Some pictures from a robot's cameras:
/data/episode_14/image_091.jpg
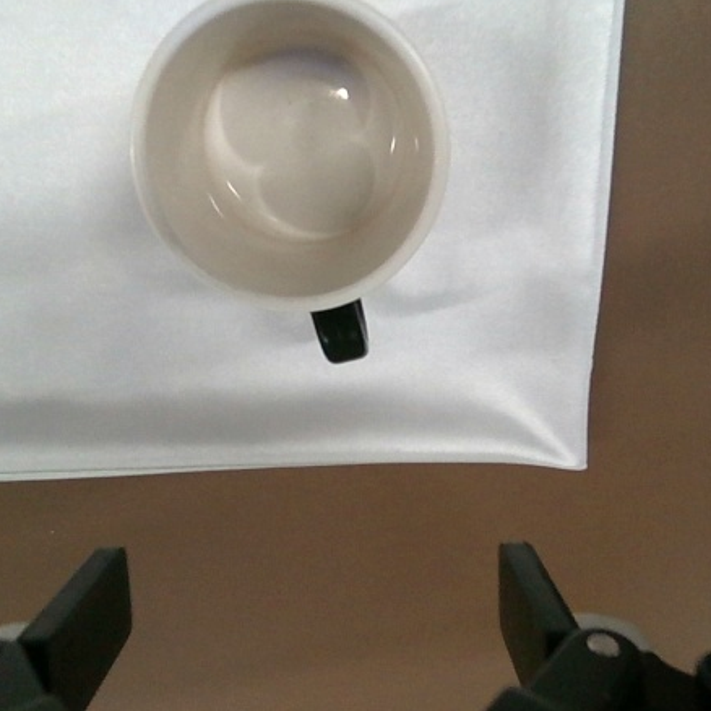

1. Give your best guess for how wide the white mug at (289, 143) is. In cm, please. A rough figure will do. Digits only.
10
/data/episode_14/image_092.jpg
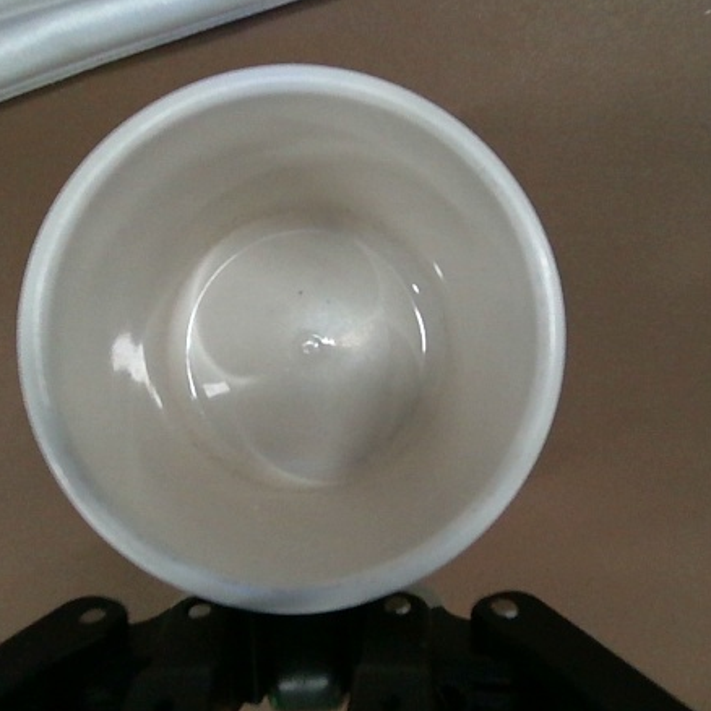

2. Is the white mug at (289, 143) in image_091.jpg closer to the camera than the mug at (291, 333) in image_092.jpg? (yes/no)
no
